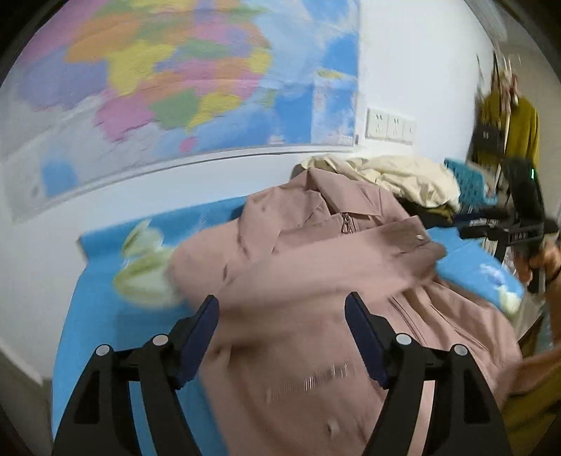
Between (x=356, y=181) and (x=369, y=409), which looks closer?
(x=369, y=409)

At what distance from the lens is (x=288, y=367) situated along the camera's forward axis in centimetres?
19.7

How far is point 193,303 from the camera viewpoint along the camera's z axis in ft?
0.902

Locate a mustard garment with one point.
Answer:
(519, 133)

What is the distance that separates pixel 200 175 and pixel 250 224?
0.161 meters

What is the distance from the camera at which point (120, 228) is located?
1.263 feet

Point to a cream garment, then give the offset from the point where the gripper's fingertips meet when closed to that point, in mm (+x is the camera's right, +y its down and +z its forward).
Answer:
(410, 178), offset (304, -179, 296)

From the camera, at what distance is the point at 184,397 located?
17.5 cm

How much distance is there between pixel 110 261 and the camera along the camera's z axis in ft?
1.149

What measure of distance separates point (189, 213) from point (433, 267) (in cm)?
48.2

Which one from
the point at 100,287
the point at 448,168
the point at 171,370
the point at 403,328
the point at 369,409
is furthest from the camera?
the point at 448,168

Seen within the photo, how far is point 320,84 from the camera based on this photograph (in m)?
0.394

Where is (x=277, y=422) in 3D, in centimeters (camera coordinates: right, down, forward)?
(-0.3, 16.7, 14.6)

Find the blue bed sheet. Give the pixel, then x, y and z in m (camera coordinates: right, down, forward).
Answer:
(101, 305), at (-0.300, 0.110, 0.258)

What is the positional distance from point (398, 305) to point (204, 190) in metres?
0.428

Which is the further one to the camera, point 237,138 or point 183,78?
point 237,138

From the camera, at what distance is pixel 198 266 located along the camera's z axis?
0.976 feet

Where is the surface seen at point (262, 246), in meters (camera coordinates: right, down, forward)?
(-0.030, 0.010, 0.349)

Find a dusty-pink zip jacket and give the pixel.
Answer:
(337, 267)

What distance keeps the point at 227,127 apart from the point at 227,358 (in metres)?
0.403

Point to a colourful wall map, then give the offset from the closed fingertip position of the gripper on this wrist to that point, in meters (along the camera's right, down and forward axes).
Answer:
(182, 80), offset (-0.185, -0.335, 0.163)

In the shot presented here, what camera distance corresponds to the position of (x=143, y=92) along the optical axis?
0.895 ft
